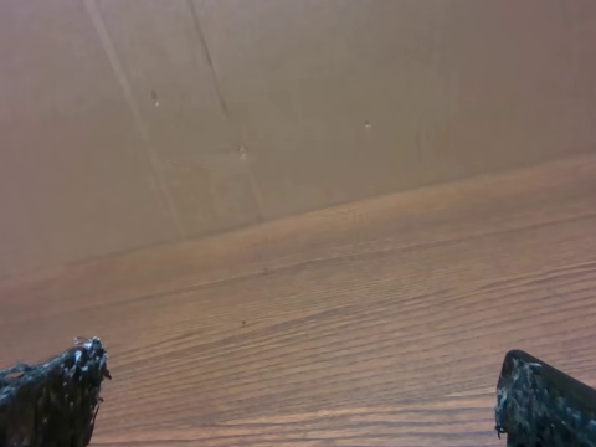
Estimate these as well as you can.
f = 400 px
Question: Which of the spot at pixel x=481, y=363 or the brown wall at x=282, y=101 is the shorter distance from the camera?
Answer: The spot at pixel x=481, y=363

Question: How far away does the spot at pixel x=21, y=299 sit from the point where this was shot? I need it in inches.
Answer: 25.8 in

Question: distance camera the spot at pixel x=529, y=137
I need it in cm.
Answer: 56.5 cm

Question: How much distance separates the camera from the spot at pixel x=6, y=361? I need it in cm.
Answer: 49.7 cm

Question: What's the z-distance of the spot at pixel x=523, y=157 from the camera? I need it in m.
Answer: 0.577 m

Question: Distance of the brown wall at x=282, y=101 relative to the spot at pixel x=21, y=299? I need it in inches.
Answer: 20.7 in

